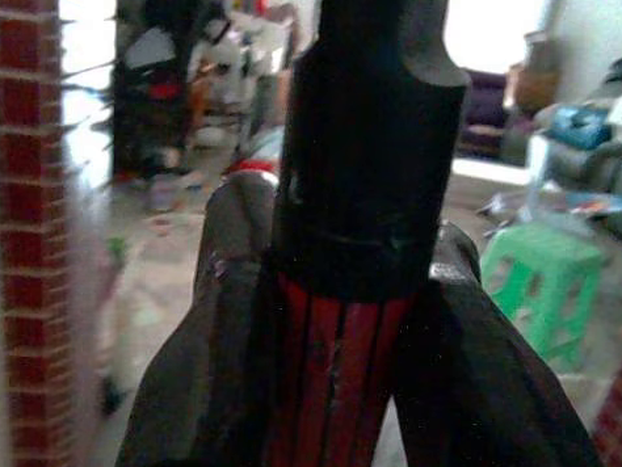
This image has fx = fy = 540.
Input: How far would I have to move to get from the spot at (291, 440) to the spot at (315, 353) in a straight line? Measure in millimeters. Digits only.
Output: 19
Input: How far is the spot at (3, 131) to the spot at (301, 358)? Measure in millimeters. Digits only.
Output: 486
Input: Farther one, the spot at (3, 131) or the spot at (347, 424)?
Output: spot at (3, 131)
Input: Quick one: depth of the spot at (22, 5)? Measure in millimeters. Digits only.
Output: 422
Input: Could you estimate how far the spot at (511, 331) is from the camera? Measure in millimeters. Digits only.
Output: 71
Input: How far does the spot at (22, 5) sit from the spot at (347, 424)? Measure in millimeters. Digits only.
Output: 466
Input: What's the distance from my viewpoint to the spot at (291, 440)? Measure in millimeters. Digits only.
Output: 85
